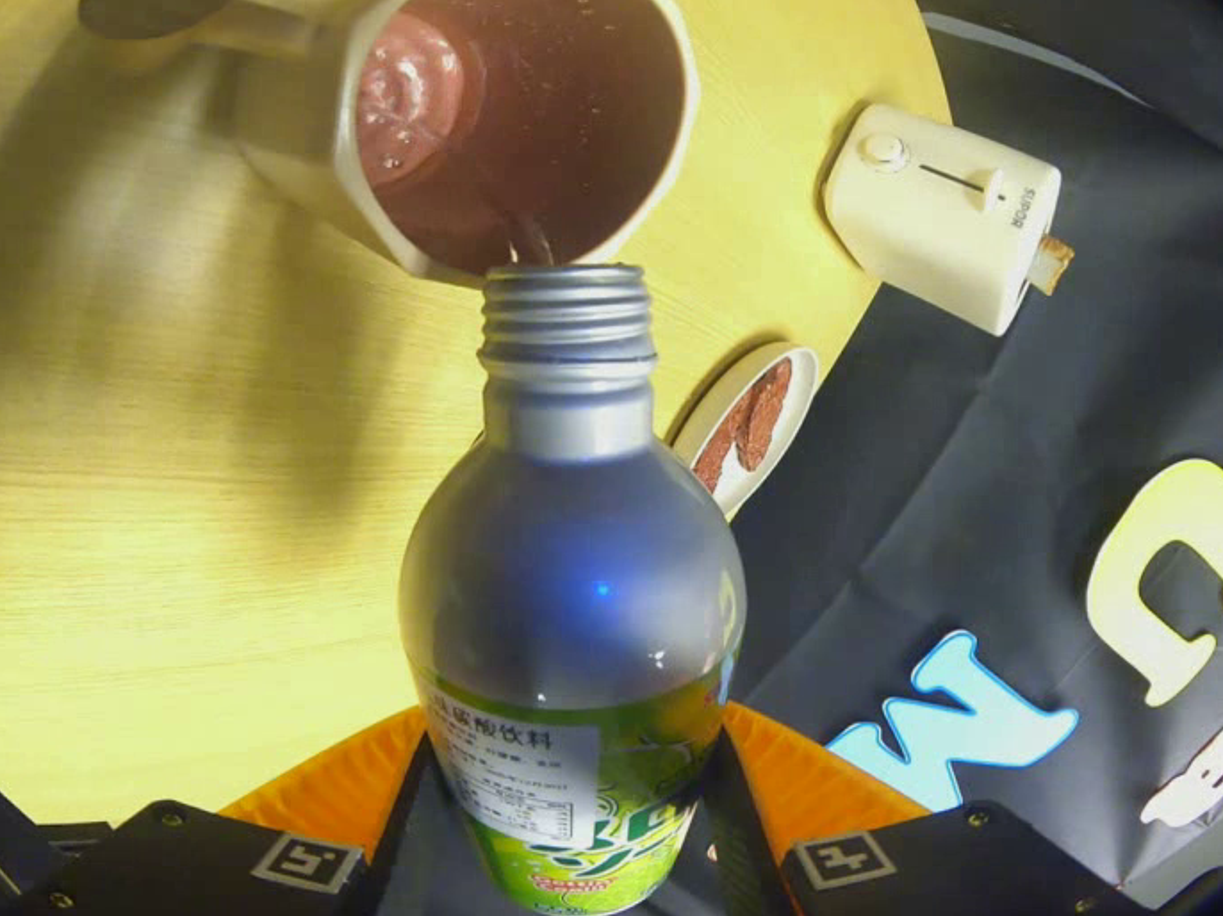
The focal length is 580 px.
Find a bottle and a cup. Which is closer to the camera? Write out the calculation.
Bottle: at (573, 571), depth: about 8.2 cm
Cup: at (462, 111), depth: about 15.4 cm
Comparison: 8.2 < 15.4
Closer to the camera: bottle
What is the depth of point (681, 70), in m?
0.100
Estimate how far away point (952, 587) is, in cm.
62.5
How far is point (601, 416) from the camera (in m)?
0.086
